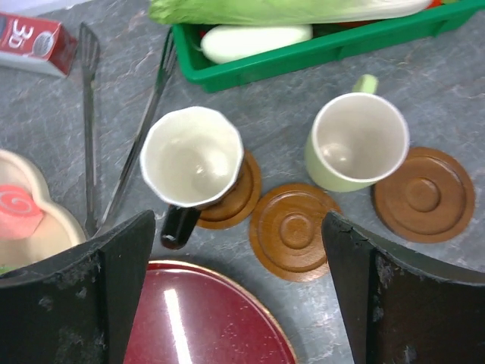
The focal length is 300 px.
Operator: If the robot turns its camera a little to the right, does the green crate @ (337, 45) move toward the middle of the view?
Robot: Yes
Operator: If the gripper's lateral error is its position minus the pale green mug @ (358, 143)'s, with rightward positive in the camera view, is that error positive or negative?
Robot: Negative
